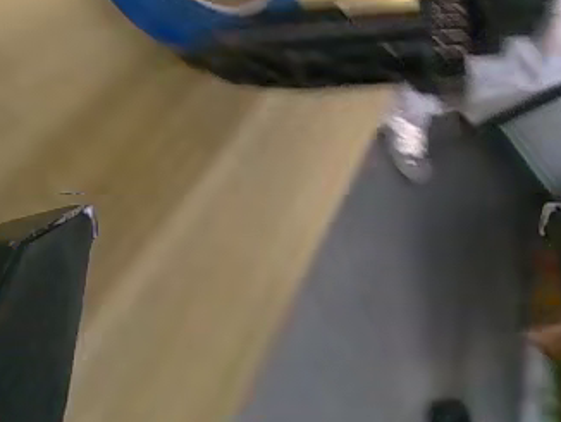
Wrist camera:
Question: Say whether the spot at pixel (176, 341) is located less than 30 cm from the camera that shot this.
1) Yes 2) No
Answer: 1) Yes

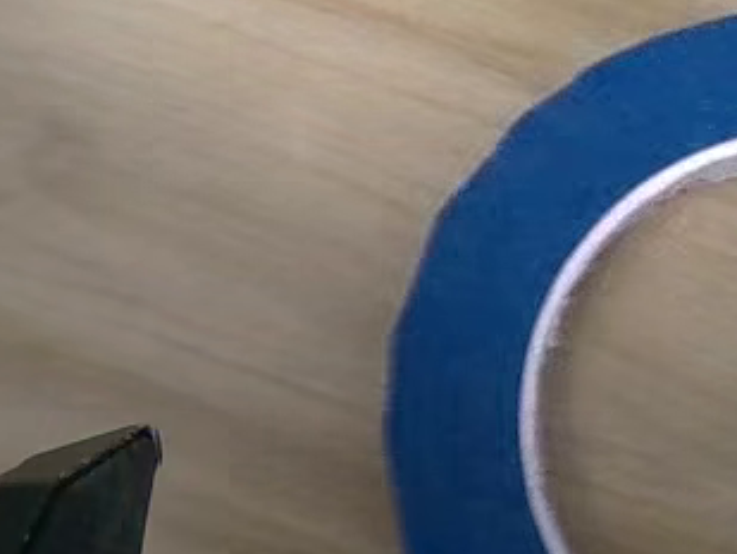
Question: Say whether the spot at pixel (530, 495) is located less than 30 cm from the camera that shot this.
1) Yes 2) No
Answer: 1) Yes

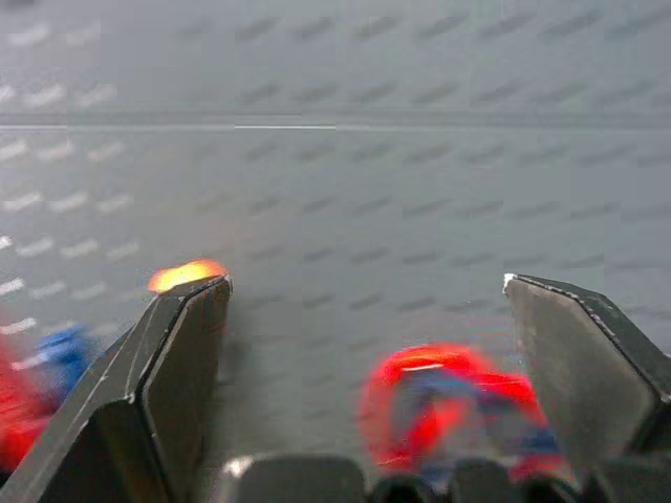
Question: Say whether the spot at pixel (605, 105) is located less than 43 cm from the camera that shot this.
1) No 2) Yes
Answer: 2) Yes

